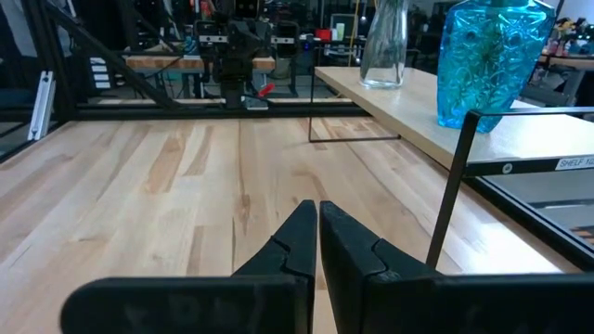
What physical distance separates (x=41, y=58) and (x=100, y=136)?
8.06 inches

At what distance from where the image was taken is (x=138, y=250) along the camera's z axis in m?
0.317

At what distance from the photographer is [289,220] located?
0.087 meters

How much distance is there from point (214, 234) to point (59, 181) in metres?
0.270

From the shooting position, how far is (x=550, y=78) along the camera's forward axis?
2.868 meters

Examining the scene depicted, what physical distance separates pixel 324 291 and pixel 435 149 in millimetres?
162

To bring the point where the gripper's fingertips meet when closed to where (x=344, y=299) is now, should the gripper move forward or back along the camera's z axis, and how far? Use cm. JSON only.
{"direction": "back", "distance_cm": 3.6}

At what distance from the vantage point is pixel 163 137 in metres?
0.596

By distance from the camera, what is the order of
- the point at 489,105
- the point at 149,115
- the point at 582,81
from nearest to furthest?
the point at 489,105 < the point at 149,115 < the point at 582,81

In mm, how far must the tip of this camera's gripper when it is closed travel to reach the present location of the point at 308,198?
316

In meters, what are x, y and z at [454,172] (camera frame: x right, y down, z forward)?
(0.107, 0.005, 0.202)

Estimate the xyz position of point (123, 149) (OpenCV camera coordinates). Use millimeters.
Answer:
(-309, -26, 539)

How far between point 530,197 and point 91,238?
0.569 m

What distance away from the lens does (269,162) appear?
1.698ft

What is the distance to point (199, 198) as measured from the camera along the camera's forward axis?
41.2cm

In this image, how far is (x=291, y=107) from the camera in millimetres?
770

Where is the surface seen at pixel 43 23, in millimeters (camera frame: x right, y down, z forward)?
(-489, -272, 578)

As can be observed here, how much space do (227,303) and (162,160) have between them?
52.2 cm

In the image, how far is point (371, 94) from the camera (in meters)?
0.368

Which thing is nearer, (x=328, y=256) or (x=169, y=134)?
(x=328, y=256)

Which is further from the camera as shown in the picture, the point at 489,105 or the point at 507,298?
the point at 489,105

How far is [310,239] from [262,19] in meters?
0.580

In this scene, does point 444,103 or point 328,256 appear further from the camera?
point 444,103

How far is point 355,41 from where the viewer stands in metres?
4.430

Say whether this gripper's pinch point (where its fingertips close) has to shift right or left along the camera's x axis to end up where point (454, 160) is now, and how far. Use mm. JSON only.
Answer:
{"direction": "right", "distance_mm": 96}

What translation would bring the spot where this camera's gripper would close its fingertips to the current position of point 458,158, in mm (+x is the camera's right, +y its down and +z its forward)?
(97, -23, 89)

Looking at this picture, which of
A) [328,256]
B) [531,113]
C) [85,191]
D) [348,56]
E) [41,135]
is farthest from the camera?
[348,56]
